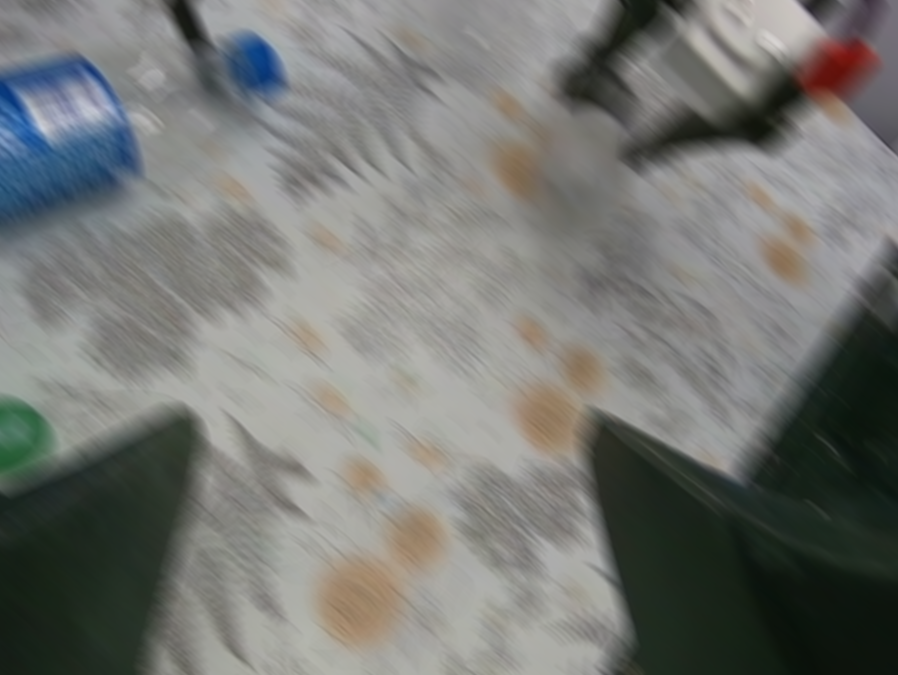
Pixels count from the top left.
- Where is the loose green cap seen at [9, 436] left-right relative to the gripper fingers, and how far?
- 16.1 cm to the left.
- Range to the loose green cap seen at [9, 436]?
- 27.1 cm.
